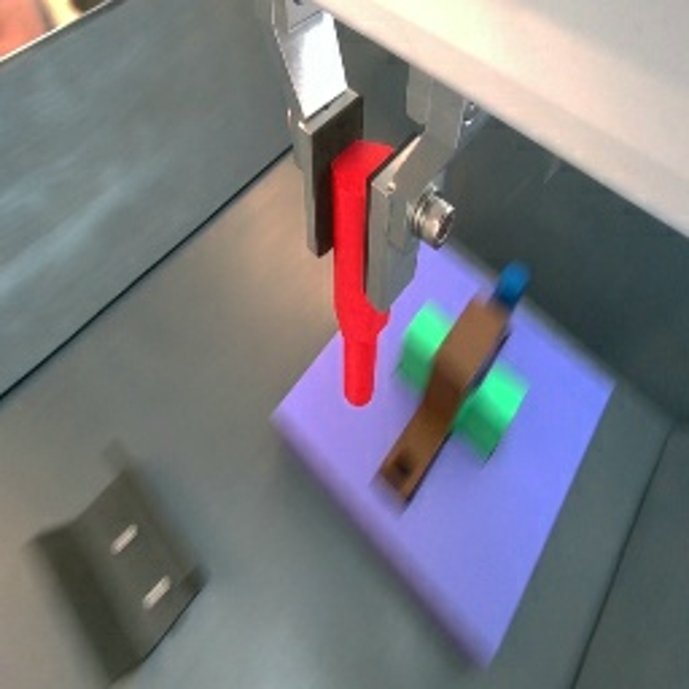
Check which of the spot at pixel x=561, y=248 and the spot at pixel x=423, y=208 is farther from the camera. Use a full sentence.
Comparing how far the spot at pixel x=561, y=248 and the spot at pixel x=423, y=208 are from the camera, the farther is the spot at pixel x=561, y=248.
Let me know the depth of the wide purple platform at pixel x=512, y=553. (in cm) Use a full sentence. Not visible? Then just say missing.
The distance from the camera to the wide purple platform at pixel x=512, y=553 is 33.8 cm.
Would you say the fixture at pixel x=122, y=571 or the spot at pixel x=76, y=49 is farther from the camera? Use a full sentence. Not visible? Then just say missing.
For the fixture at pixel x=122, y=571 versus the spot at pixel x=76, y=49, the deeper object is the spot at pixel x=76, y=49.
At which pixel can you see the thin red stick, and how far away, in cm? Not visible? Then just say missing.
x=351, y=270, 15.1 cm
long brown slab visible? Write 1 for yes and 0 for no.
1
